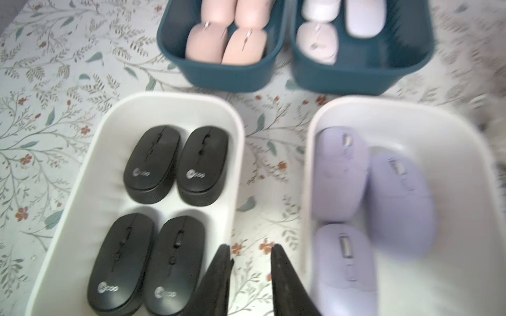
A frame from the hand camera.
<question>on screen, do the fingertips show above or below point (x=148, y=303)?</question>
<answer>Above</answer>
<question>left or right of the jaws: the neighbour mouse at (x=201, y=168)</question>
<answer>Left</answer>
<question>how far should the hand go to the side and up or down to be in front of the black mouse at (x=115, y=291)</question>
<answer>Left 0.14 meters and down 0.12 meters</answer>
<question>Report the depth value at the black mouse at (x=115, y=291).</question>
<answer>0.19 meters</answer>
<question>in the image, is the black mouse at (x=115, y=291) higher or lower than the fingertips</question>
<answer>Lower</answer>
